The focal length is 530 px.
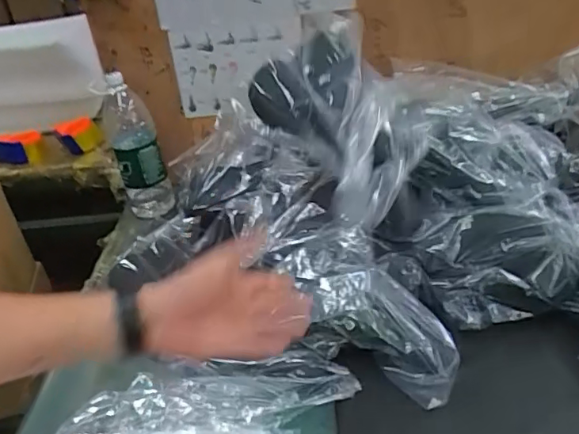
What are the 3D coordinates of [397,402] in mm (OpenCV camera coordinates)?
(142, 244, 703)

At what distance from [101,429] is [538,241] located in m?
0.667

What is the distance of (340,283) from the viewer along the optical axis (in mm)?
736

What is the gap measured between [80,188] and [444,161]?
0.892 metres

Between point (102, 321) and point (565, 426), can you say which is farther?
point (565, 426)

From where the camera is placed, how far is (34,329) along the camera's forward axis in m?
0.431

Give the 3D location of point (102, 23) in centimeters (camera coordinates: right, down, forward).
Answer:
(-39.7, -41.2, 113.6)

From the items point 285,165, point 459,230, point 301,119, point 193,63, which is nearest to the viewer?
point 301,119

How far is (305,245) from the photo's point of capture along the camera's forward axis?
770mm

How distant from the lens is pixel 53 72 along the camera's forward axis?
4.628ft

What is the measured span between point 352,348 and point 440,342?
146mm

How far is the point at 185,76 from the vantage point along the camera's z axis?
3.874 feet

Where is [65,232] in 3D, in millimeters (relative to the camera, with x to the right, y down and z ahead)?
(-576, 40, 1374)

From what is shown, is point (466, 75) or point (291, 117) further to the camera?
point (466, 75)

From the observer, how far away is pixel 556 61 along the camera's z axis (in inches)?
45.72

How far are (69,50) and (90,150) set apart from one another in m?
0.281

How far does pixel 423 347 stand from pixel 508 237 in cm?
21.4

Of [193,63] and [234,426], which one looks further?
[193,63]

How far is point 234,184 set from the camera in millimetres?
973

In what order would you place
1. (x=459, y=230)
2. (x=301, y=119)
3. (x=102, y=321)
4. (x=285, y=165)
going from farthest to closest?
1. (x=285, y=165)
2. (x=459, y=230)
3. (x=301, y=119)
4. (x=102, y=321)

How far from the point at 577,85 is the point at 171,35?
33.37 inches

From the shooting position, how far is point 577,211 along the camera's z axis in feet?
2.632

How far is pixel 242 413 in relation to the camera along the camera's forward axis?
2.310ft
